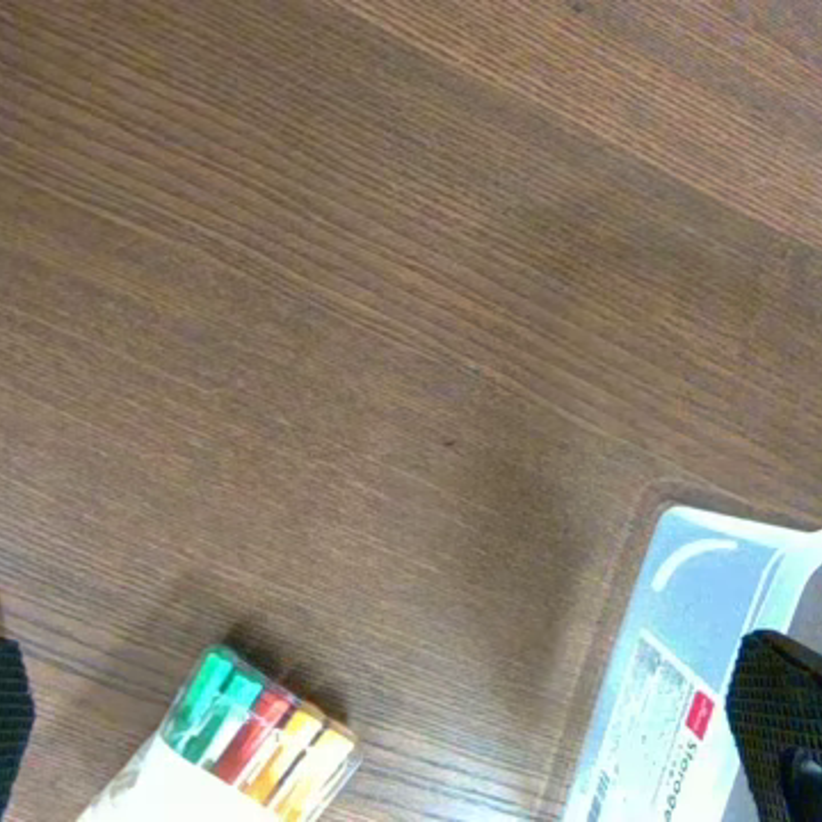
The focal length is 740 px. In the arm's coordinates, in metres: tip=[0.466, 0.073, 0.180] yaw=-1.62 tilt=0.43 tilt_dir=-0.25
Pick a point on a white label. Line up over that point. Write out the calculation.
White label: at (661, 756)
Spot straight below the gripper: (336, 482)
Gap right in the picture: about 0.101 m
Gap up in the picture: about -0.078 m
Picture right, in the arm's axes = (cos(yaw), sin(yaw)) = (cos(-1.62), sin(-1.62)) = (-0.049, -0.999)
Picture up, in the arm's axes = (-sin(yaw), cos(yaw)) = (0.999, -0.049)
Move = gap right * picture right + gap up * picture up = 0.101 * (-0.049, -0.999) + (-0.078) * (0.999, -0.049) = (-0.083, -0.097) m
New position = tip + move = (0.466, 0.073) + (-0.083, -0.097) = (0.383, -0.024) m
Distance to move = sqrt((-0.083)^2 + (-0.097)^2) = 0.128 m
Lined up before the move (within 0.02 m)? 0.128 >= 0.02, so no
